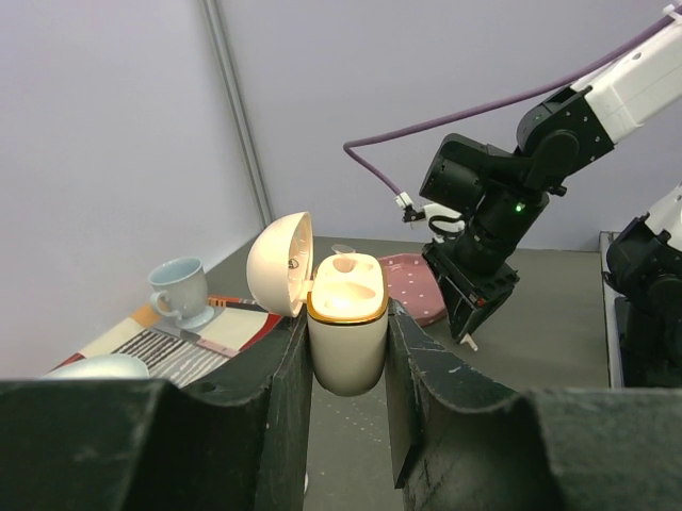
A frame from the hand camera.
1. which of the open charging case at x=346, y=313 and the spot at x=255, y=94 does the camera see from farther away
the spot at x=255, y=94
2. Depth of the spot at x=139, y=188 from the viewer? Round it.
I'd estimate 74 centimetres.
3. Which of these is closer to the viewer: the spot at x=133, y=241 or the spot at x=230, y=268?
Pretty sure it's the spot at x=133, y=241.
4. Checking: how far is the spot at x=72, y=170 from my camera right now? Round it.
64 centimetres or so.
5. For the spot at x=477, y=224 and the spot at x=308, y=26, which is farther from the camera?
The spot at x=308, y=26 is farther.
